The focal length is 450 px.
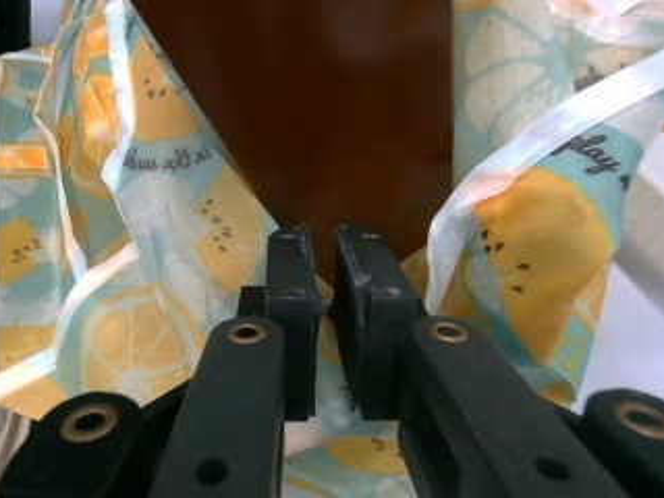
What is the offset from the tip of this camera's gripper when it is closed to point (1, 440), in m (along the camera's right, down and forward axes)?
(-0.188, 0.103, 0.128)

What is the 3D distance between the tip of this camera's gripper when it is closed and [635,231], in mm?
178

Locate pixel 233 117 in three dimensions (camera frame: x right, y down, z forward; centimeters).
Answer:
(-2.4, -3.2, 10.9)

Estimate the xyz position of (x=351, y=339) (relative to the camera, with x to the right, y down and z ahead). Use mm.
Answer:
(4, 17, 86)

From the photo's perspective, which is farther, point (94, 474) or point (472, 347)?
point (472, 347)

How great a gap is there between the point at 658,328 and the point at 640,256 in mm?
36

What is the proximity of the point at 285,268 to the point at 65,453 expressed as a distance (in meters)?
0.05

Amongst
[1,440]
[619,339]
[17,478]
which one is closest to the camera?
[17,478]

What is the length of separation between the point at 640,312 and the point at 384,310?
184 millimetres

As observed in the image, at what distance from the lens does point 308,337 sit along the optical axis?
78mm

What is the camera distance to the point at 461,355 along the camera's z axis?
0.224ft

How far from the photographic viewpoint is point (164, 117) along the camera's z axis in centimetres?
10.9

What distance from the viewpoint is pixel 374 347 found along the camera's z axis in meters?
0.08

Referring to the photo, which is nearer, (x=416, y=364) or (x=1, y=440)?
(x=416, y=364)

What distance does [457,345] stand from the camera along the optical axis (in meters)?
0.07

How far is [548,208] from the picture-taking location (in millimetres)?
85

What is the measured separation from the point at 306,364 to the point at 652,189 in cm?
19.0

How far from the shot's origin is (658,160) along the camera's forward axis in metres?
0.25

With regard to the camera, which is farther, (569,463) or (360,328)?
(360,328)

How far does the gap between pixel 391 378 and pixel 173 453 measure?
0.139ft

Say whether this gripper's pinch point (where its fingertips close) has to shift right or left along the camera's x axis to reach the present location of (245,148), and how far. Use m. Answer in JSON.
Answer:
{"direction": "left", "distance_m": 0.022}

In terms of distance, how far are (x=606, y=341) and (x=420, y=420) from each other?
6.74 inches

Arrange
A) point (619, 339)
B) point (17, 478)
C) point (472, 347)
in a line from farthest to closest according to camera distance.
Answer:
1. point (619, 339)
2. point (472, 347)
3. point (17, 478)

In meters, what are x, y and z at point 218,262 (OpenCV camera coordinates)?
(-0.027, 0.003, 0.107)

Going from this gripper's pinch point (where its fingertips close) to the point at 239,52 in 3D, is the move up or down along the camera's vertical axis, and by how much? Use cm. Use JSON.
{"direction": "up", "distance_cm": 5.7}

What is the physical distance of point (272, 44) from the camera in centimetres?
9.7

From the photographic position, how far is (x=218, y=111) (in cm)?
10.9
